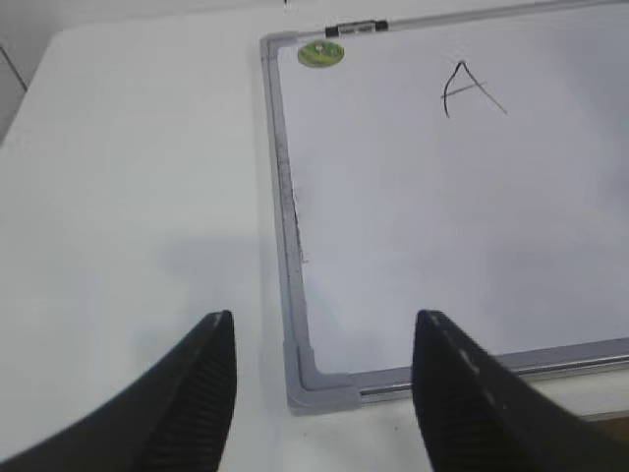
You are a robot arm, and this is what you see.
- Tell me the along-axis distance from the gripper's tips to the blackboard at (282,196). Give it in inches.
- ~12.2 inches.
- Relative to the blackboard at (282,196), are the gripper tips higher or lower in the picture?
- Lower.
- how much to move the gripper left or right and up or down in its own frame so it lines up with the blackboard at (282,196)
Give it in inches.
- Left: 1.3 inches, then down: 2.5 inches.
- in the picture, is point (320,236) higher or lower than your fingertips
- Higher.
